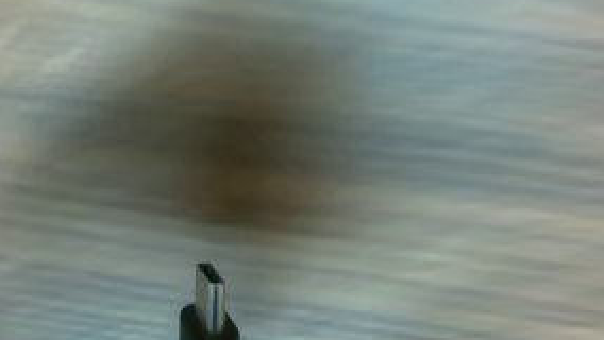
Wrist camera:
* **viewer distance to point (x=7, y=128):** 131 mm
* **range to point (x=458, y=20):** 133 mm
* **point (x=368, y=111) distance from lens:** 135 mm
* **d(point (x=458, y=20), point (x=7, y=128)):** 90 mm
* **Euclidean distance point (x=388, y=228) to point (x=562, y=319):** 39 mm
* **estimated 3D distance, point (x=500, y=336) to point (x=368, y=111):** 52 mm
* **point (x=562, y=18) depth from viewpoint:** 134 mm
